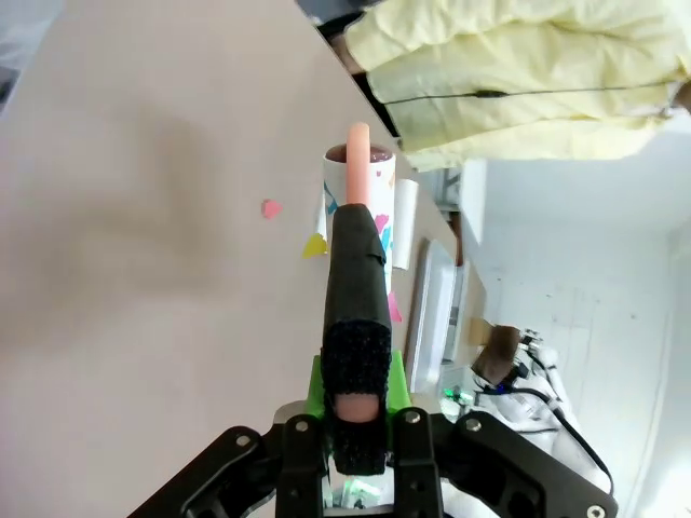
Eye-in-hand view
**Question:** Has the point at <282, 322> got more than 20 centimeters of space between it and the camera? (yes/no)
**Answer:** yes

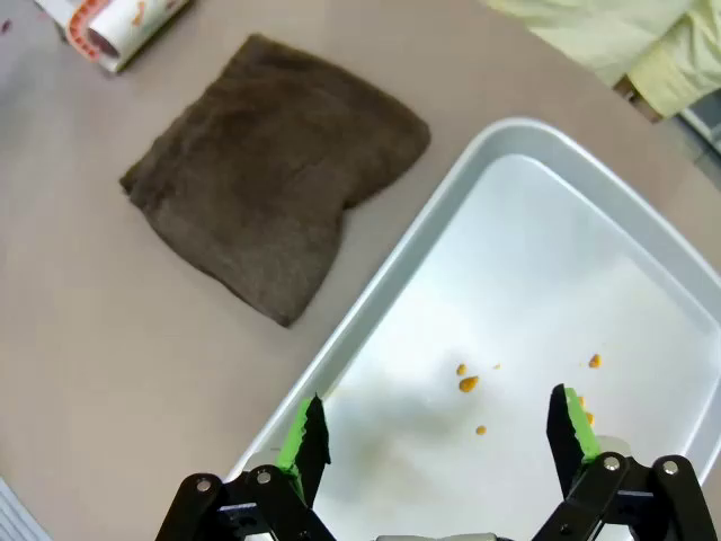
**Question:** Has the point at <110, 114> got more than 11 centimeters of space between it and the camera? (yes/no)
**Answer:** yes

